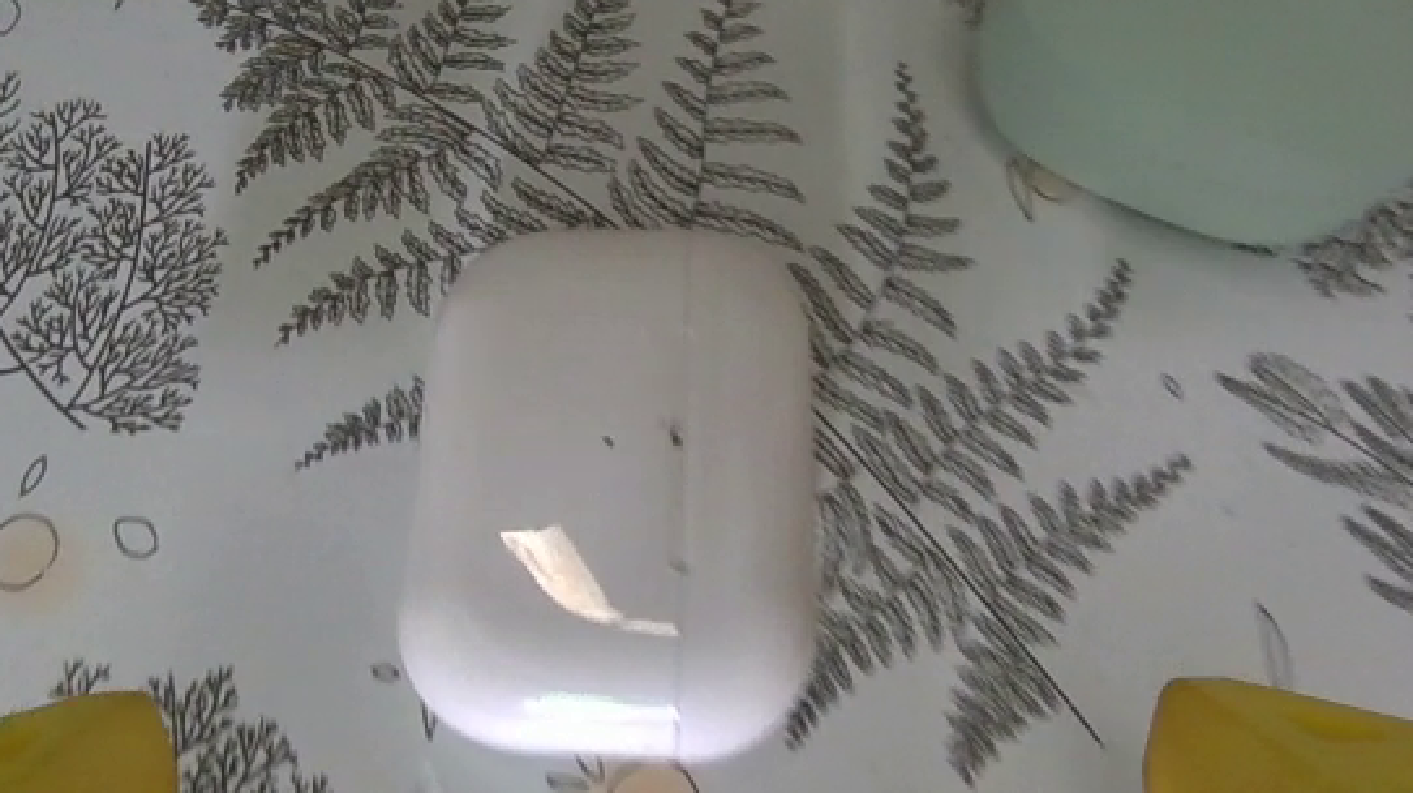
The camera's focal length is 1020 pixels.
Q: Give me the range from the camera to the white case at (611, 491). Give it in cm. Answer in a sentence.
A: Seen from the camera, the white case at (611, 491) lies at a depth of 11.2 cm.
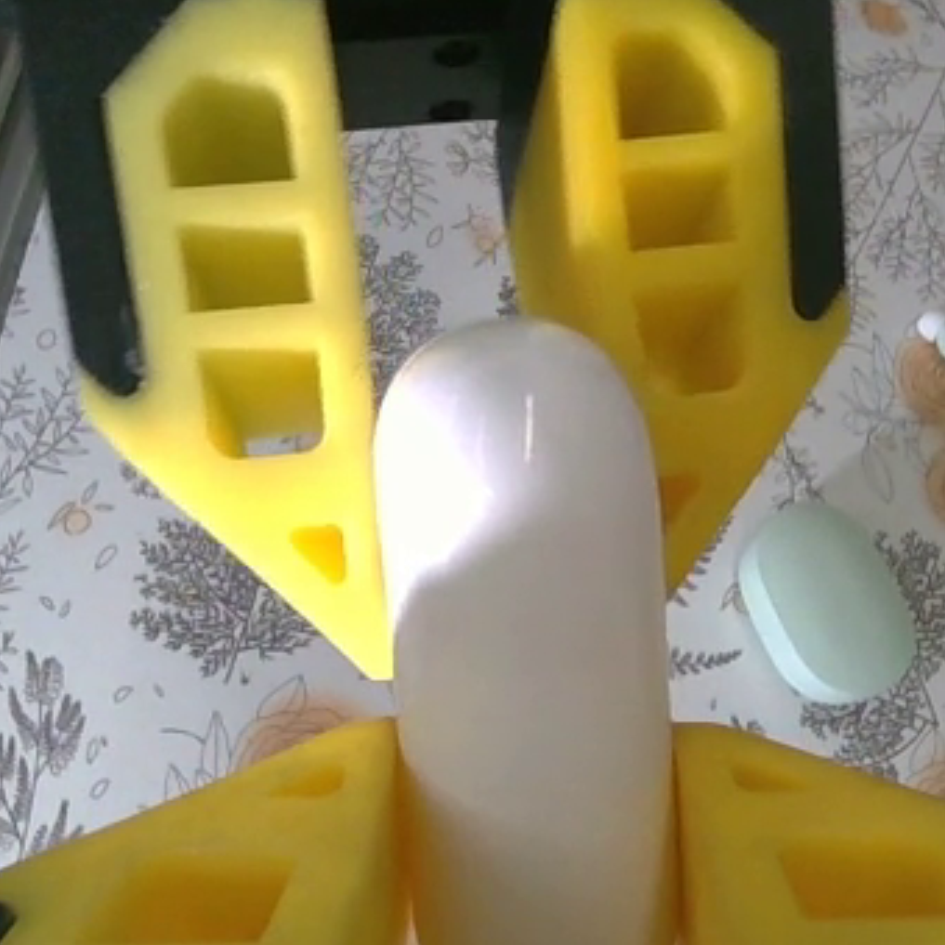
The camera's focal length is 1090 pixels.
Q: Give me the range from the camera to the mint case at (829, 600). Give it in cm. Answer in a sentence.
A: Seen from the camera, the mint case at (829, 600) lies at a depth of 31.7 cm.
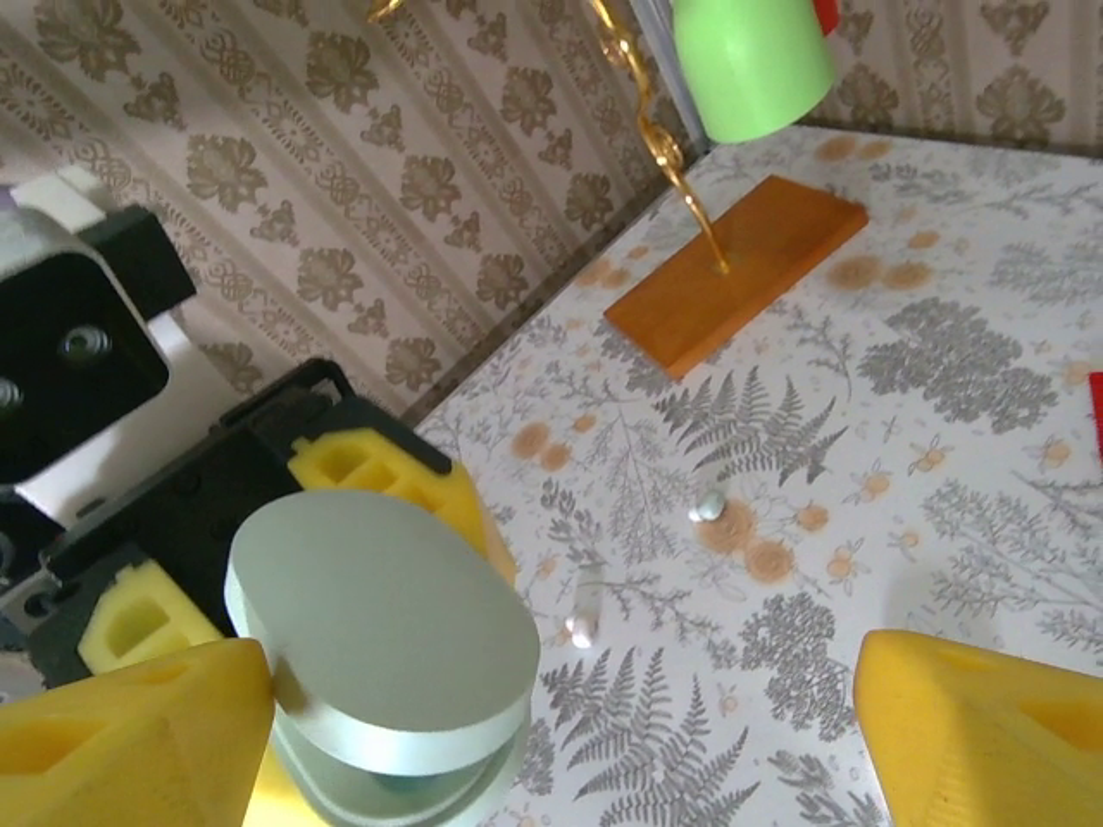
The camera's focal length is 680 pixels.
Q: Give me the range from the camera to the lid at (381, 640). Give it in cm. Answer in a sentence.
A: Seen from the camera, the lid at (381, 640) lies at a depth of 10.0 cm.
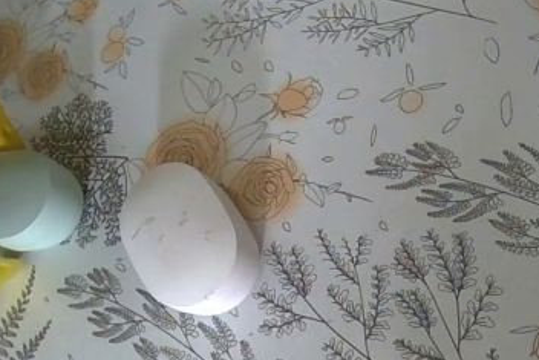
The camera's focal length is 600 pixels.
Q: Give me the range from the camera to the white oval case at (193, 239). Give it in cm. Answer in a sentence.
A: Seen from the camera, the white oval case at (193, 239) lies at a depth of 20.6 cm.
